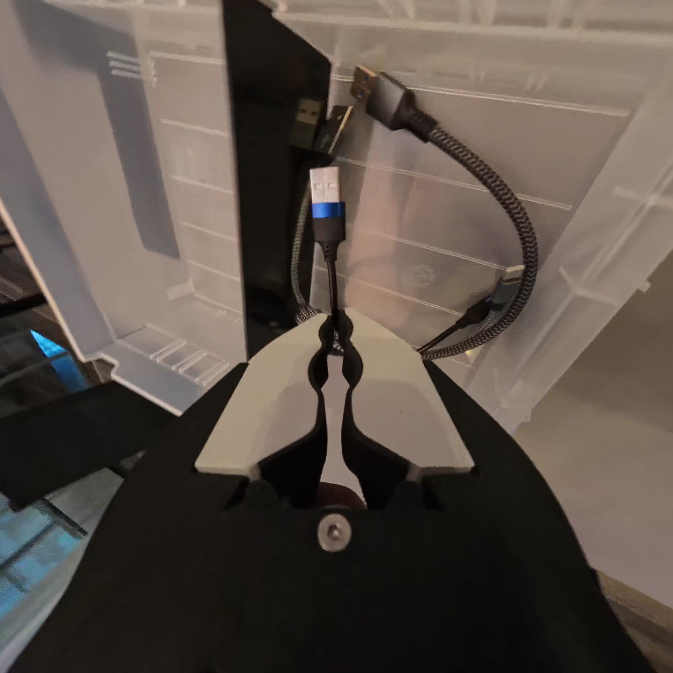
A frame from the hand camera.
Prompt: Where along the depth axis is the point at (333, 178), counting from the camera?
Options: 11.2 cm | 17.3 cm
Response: 11.2 cm

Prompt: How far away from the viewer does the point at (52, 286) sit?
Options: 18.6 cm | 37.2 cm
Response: 18.6 cm

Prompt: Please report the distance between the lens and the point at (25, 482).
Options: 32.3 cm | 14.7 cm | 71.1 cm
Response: 71.1 cm

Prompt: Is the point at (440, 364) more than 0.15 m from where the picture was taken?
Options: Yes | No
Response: Yes

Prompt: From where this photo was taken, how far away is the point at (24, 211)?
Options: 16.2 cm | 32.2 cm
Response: 16.2 cm

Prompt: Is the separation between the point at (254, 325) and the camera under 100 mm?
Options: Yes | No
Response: No

